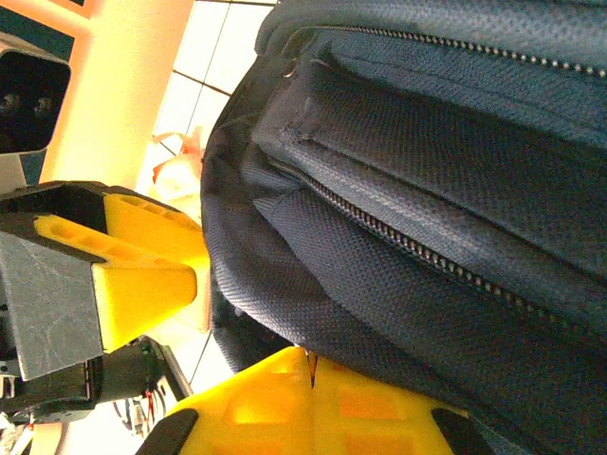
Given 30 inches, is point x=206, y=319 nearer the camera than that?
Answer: Yes
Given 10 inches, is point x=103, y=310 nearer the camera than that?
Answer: Yes
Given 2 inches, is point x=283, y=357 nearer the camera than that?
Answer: No
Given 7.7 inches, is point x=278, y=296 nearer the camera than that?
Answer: Yes
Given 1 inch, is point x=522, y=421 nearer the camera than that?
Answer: No
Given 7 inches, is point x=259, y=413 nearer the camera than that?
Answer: Yes
